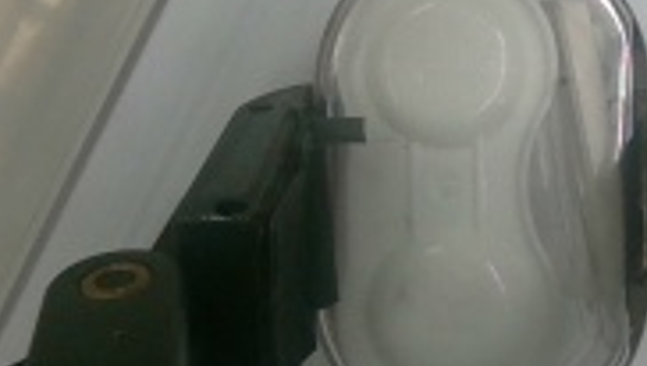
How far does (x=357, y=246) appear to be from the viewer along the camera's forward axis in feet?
0.278

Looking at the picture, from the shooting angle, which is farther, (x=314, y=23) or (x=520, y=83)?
(x=314, y=23)

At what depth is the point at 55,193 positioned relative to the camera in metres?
0.159

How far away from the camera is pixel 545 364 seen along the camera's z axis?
82 millimetres

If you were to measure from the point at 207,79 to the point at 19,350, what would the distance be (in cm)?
6.4

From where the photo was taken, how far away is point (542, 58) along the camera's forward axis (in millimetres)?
79

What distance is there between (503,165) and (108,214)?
0.099 m

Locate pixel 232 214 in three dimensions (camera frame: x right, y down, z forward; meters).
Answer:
(-0.008, 0.003, 0.072)

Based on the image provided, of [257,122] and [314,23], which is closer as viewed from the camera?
[257,122]

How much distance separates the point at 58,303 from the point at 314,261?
0.028m

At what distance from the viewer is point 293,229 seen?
3.12 inches

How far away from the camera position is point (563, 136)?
0.080 meters

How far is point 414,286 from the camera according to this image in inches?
3.18

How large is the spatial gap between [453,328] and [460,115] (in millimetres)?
22

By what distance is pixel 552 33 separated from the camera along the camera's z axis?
3.10 inches

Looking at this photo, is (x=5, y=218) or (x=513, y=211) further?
(x=5, y=218)

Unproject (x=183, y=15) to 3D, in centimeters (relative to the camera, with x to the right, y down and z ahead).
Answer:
(-2.8, -3.4, 15.7)

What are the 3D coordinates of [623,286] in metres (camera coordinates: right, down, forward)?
(0.034, 0.012, 0.084)

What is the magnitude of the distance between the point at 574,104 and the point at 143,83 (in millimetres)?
100

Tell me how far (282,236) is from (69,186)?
0.313 ft

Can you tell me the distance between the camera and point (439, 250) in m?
0.080
